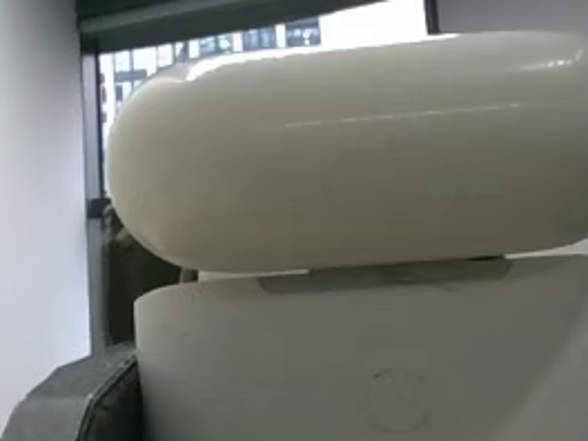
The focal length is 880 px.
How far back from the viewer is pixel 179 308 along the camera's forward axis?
3.60 inches

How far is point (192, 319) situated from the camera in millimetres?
90

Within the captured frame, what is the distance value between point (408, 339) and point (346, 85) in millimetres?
26

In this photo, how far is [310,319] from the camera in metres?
0.088

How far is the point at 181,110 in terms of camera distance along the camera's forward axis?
0.084 meters

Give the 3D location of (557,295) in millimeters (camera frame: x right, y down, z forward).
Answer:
(26, 8, 88)

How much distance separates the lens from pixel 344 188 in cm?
8.3

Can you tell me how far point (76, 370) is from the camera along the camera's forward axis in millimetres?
94

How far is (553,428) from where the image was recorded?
0.276 feet

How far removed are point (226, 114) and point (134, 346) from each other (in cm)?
3.4

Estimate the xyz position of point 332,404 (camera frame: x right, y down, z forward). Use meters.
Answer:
(0.004, 0.018, 0.087)

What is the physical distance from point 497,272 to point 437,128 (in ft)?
0.058

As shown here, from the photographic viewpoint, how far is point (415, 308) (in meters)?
0.088

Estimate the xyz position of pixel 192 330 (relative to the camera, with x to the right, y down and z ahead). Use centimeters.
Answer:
(-1.0, 1.1, 9.0)

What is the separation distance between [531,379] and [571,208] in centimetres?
1.7

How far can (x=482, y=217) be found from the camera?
8.5cm

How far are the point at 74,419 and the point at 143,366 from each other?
0.046ft
